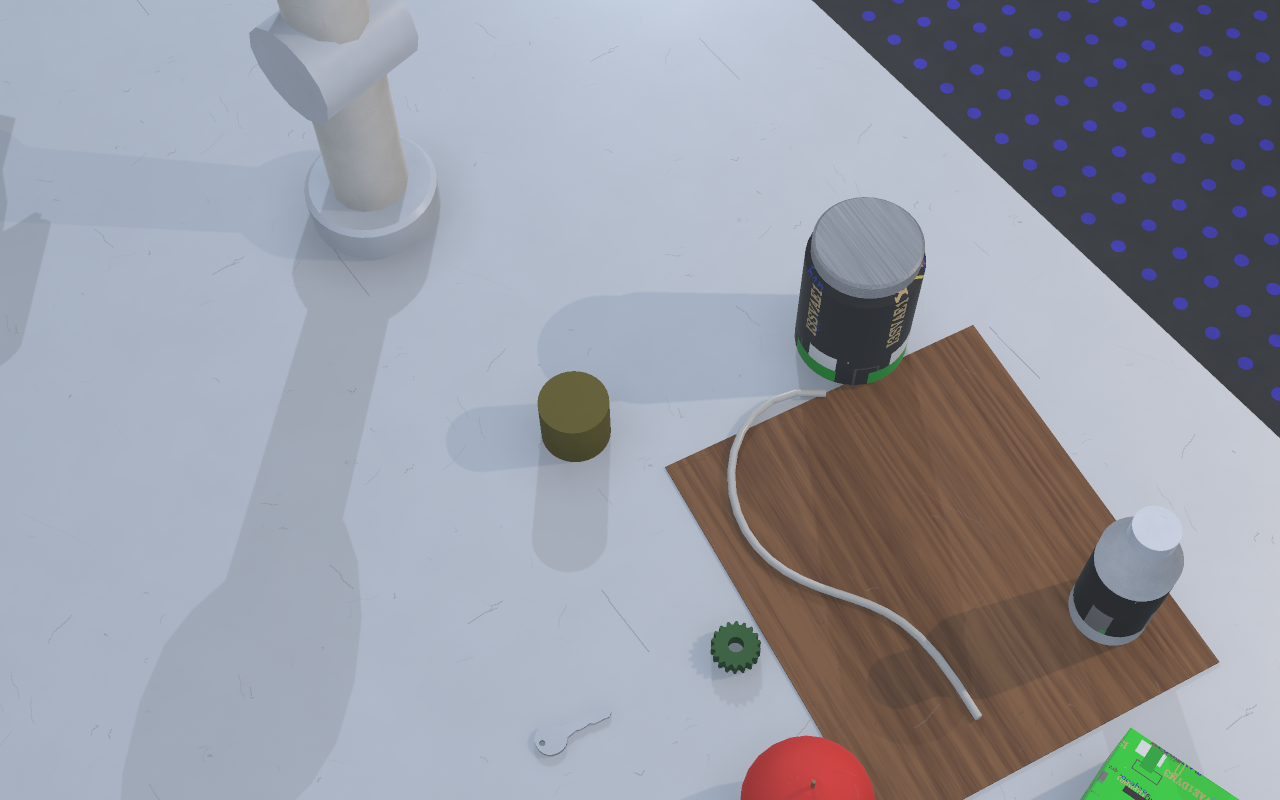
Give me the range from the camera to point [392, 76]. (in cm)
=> approx. 132.9 cm
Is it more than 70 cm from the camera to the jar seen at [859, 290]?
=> yep
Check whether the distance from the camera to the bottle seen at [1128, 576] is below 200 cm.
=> yep
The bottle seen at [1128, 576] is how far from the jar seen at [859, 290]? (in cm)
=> approx. 24.8 cm
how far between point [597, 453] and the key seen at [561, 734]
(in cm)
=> approx. 20.5 cm
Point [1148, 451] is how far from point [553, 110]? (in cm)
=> approx. 52.9 cm
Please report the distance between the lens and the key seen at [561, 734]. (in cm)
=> approx. 104.9 cm
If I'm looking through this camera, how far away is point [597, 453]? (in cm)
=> approx. 115.1 cm
